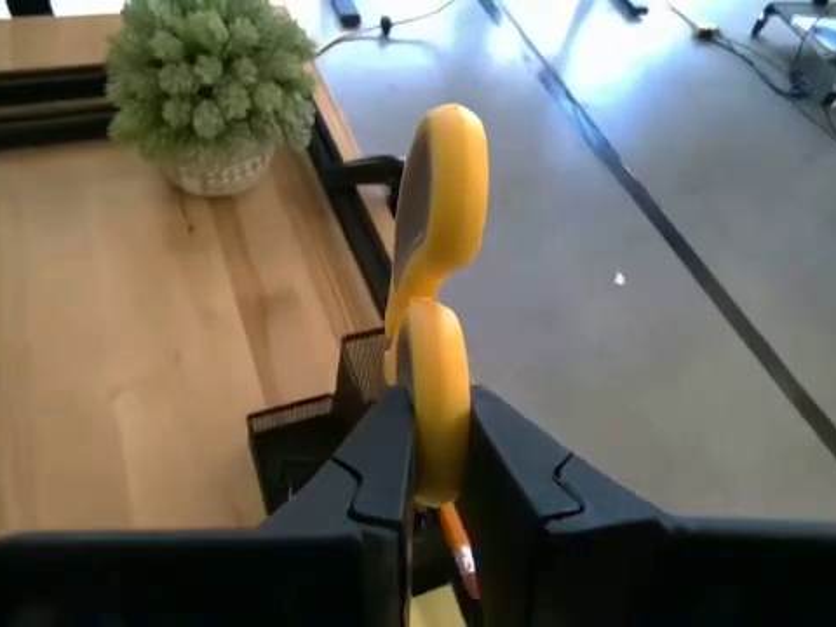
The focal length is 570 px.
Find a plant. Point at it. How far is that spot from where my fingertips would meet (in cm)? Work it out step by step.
Where the fingertips would meet: at (437, 411), depth ≈ 10.9 cm
Plant: at (209, 79), depth ≈ 35.6 cm
Forward = object depth - fingertip depth = 35.6 - 10.9 = 24.7 cm
Right of the fingertips ≈ -12.0 cm
Down from the fingertips ≈ -16.7 cm
Distance = √(forward² + right² + down²) = √(24.7² + (-12.0)² + (-16.7)²) = 32.1 cm
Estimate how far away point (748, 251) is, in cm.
179.8
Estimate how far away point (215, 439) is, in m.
0.35
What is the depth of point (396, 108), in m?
1.93
